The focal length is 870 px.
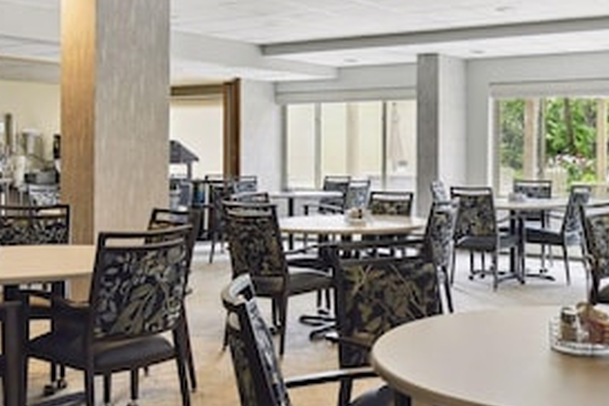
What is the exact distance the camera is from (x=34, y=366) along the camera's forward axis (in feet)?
17.2

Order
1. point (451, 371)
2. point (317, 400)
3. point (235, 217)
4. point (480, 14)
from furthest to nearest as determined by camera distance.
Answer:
point (480, 14) → point (235, 217) → point (317, 400) → point (451, 371)

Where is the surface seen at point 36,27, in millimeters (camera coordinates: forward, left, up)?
(8502, 2491, 1660)

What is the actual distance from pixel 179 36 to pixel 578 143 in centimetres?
510

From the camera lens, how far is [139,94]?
20.7 feet

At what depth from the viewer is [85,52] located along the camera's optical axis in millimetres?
6052

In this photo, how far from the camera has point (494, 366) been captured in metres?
2.01

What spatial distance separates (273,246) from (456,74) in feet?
21.0

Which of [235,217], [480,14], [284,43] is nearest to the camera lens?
[235,217]

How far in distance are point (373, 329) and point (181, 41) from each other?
7487mm

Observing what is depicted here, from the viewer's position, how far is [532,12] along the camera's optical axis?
8026 mm

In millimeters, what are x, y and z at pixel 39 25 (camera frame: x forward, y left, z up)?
(8514, 2475, 1684)

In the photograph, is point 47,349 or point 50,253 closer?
point 47,349

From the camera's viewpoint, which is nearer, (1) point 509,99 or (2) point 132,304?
(2) point 132,304

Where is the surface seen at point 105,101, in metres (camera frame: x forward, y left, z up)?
(6.06, 1.32, 0.69)

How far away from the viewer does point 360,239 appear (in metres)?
6.35

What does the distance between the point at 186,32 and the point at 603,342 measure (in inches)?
330

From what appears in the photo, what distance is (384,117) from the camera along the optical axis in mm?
13034

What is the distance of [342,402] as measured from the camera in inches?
110

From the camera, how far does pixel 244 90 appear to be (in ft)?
43.0

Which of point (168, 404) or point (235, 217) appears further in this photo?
point (235, 217)

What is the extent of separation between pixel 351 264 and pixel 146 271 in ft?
3.64

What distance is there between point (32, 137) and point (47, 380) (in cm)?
1060
